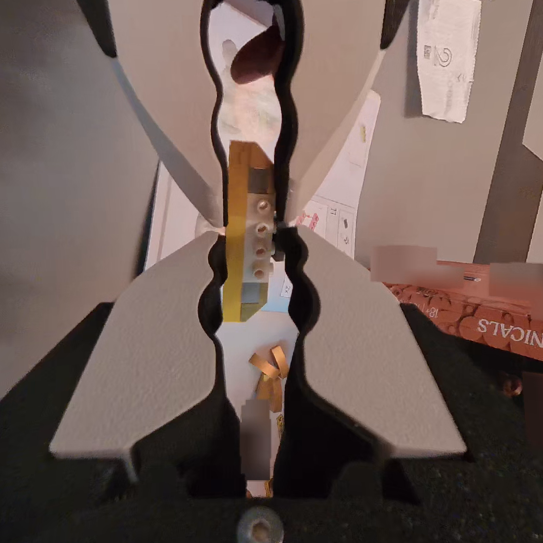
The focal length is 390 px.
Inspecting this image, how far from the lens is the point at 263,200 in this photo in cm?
12.7

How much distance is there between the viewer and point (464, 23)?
369 mm

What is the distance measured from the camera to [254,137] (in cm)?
26.9

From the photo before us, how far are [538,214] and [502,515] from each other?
595mm

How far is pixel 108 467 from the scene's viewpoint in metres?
0.061

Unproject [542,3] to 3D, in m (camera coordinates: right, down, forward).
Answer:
(0.321, -0.322, 0.463)

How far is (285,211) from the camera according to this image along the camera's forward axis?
0.403 feet

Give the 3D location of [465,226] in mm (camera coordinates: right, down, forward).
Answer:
(215, -52, 438)

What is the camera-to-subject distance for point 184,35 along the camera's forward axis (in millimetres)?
91

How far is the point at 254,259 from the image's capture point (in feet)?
0.439

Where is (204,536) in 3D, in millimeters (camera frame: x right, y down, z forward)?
(-9, 33, 49)

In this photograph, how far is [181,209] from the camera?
0.243 metres

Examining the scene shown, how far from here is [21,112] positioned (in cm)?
19.0
